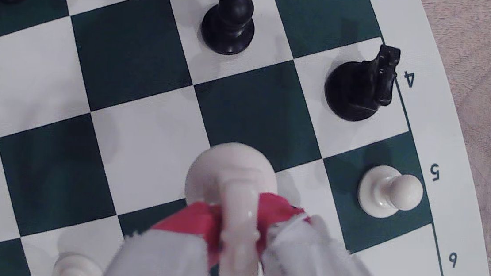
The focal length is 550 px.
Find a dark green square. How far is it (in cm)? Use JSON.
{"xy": [253, 101], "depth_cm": 19.2}
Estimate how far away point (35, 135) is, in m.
0.187
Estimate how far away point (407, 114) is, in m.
0.193
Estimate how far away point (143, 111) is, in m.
0.190
